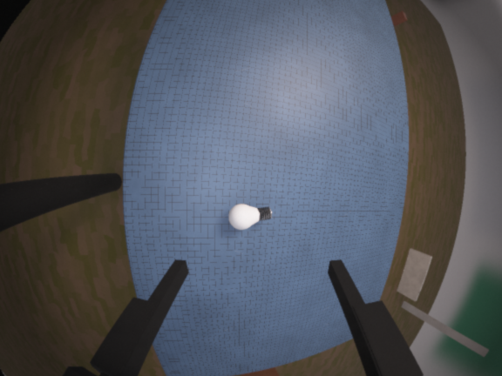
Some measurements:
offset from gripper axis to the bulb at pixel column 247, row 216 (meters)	left by 0.015; up by 0.007
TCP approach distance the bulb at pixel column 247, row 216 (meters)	0.089
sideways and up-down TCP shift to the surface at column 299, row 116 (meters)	right by 0.052; up by 0.128
